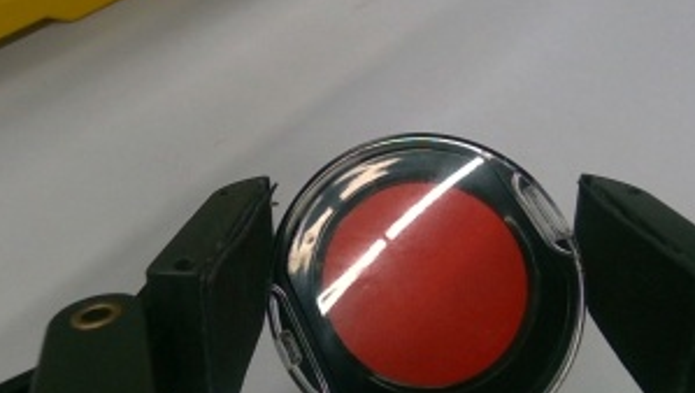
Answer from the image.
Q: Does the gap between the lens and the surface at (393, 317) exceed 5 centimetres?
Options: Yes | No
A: Yes
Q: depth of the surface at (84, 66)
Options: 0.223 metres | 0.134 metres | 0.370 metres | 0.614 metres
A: 0.223 metres
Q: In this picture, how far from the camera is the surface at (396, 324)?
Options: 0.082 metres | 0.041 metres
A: 0.082 metres
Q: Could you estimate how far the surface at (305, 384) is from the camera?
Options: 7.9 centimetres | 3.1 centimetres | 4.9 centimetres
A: 7.9 centimetres
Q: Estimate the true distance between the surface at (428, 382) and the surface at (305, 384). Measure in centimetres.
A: 1.9 centimetres
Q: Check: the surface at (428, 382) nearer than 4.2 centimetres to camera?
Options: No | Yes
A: No
